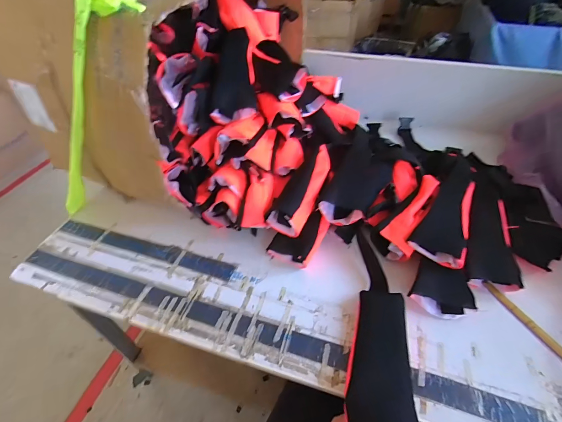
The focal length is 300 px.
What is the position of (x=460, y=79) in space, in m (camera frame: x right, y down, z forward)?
(0.507, -0.372, 0.848)

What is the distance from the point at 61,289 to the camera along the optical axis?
0.604m

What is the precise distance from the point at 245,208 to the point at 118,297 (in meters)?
0.303

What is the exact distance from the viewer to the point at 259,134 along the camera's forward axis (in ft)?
2.100

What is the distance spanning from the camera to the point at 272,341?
52.3 centimetres

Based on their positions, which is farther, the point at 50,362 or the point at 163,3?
the point at 50,362

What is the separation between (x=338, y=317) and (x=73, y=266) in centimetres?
56.0

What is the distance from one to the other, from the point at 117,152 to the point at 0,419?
4.242 feet

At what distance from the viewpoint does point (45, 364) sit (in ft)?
4.056

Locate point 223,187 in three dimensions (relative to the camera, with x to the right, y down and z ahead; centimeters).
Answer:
(-12.2, -5.0, 63.2)

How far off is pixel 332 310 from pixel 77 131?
0.578m

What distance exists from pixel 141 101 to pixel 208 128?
190 mm

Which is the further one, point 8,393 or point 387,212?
point 8,393

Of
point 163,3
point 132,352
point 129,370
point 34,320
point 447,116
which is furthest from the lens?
point 34,320

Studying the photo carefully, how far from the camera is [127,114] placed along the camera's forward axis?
483 mm

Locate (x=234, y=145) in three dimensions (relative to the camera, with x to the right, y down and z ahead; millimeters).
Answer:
(-93, -131, 603)

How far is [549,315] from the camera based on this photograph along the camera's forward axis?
0.621 metres

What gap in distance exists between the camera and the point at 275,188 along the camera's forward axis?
680mm

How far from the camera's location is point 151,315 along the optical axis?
560mm

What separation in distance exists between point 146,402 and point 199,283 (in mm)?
816

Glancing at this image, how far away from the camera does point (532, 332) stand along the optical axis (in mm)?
519

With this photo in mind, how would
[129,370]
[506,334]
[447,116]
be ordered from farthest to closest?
[129,370] → [447,116] → [506,334]

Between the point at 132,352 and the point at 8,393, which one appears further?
the point at 8,393
